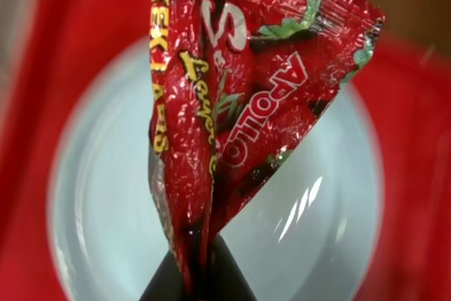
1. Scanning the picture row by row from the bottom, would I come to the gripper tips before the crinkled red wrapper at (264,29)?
yes
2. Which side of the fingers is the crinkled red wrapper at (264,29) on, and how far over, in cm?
1.4 cm to the right
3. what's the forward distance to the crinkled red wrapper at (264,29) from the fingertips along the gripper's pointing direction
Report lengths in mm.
roughly 11 mm
